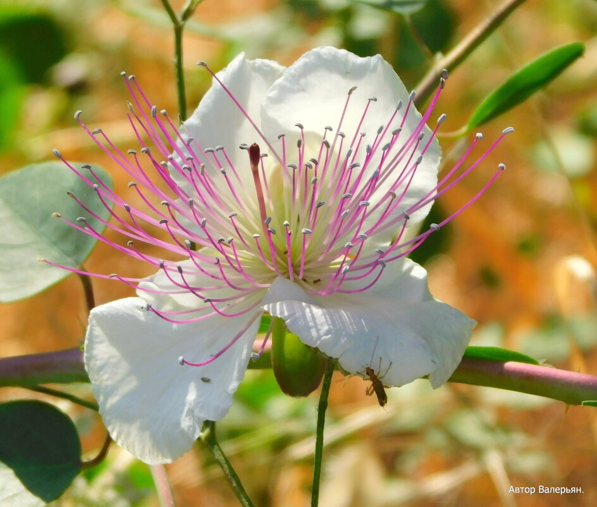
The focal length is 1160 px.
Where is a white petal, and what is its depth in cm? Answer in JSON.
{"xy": [379, 325], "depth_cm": 14.1}
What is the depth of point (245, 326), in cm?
14.9
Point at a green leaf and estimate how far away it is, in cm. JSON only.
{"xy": [525, 83], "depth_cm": 17.5}
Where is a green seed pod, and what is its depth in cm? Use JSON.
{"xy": [295, 362], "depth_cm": 14.6}
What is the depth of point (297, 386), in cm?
14.7
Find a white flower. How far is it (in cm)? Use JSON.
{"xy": [270, 244], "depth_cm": 15.1}
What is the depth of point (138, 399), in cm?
14.4
